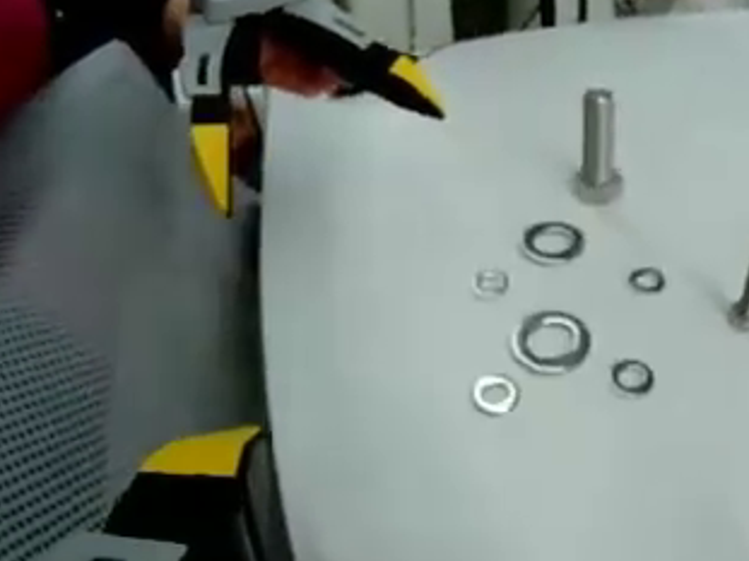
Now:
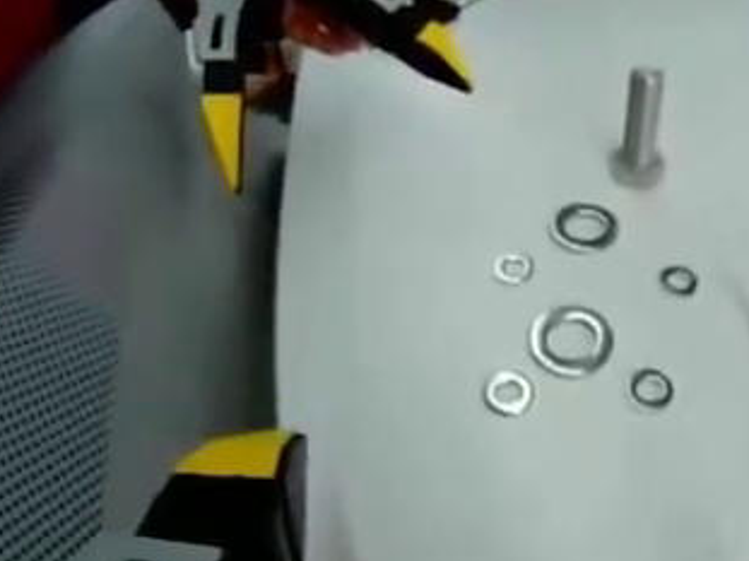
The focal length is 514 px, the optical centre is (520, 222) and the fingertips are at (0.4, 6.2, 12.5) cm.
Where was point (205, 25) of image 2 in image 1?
[192, 64]
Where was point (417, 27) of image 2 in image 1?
[389, 61]
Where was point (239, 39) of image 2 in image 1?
[223, 76]
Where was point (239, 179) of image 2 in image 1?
[229, 204]
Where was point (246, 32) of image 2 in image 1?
[229, 71]
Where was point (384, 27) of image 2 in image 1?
[357, 64]
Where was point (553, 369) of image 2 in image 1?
[535, 368]
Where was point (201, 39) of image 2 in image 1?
[187, 77]
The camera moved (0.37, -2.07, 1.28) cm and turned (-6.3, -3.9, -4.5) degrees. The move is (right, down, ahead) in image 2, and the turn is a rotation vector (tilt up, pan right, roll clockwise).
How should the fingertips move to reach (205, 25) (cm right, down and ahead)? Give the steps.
Match in image 1: (192, 64)
Lens distortion: too large to triangulate
Depth by eye ≈ 21.2 cm
Right of the camera ≈ -16.0 cm
Down from the camera ≈ -10.1 cm
From the fingertips = (right, down, depth) - fingertips = (-16.0, -10.1, 21.2) - (0.4, 6.2, 12.5) = (-16.4, -16.3, 8.7) cm
If I closed now, would that point be between the fingertips? no
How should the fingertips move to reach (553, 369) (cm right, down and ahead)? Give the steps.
Match in image 1: (535, 368)
Lens distortion: small
With the camera's turn undone = (535, 368) rotated by (6.3, 3.9, 4.5) degrees = (560, 311)
Disparity in y = 311 - 369 = -58 px
Pixels from centre = 311 - 222 = 89 px
Depth = (focal length × move down - pixels from centre × move ahead) / disparity = (514 × (-2.07) - 89 × 1.28) / (-58) = (-1063.98 - 113.92) / (-58) = -1177.9 / (-58) = 20.3 cm
Right of the camera = (x - centre x) × depth / focal length = (553 - 520) × 20.3 / 514 = 1.3 cm
Down from the camera = (y - centre y) × depth / focal length = (369 - 222) × 20.3 / 514 = 5.8 cm
From the fingertips = (right, down, depth) - fingertips = (1.3, 5.8, 20.3) - (0.4, 6.2, 12.5) = (0.9, -0.4, 7.8) cm
If I closed now, would that point be between the fingertips? no
